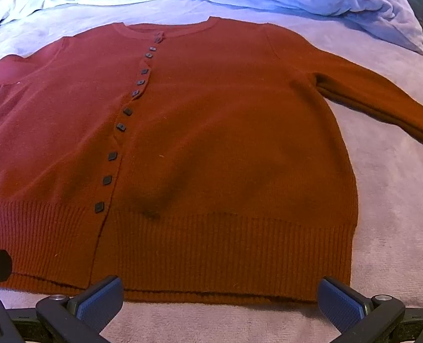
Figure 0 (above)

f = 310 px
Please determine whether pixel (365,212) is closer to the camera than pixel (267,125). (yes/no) yes
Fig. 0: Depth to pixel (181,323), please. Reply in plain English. I'd say 222 millimeters.
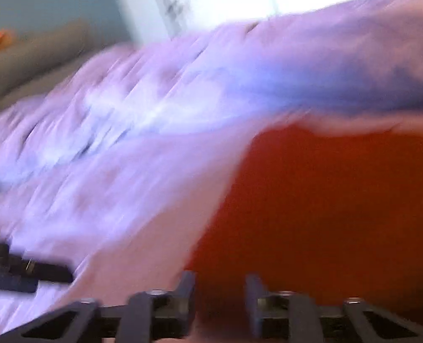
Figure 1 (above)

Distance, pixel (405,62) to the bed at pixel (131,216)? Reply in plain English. roughly 446 millimeters
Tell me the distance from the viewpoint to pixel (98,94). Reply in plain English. Depth: 807 millimeters.
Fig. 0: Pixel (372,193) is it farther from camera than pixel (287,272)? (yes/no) yes
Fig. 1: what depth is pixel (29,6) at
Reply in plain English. 1617 millimeters or so.
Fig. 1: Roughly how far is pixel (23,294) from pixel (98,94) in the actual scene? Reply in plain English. approx 662 millimeters
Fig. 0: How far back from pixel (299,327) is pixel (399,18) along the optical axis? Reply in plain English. Approximately 343 millimeters.
